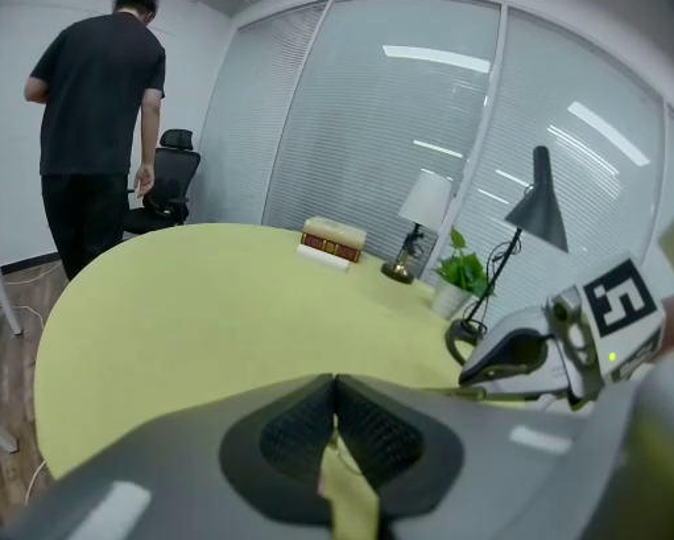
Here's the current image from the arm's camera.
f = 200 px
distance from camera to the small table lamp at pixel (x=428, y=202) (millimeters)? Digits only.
596
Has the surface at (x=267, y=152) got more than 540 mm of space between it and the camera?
Yes.
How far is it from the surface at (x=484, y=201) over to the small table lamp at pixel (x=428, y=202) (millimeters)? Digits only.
399
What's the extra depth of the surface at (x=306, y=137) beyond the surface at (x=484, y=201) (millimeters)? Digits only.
292
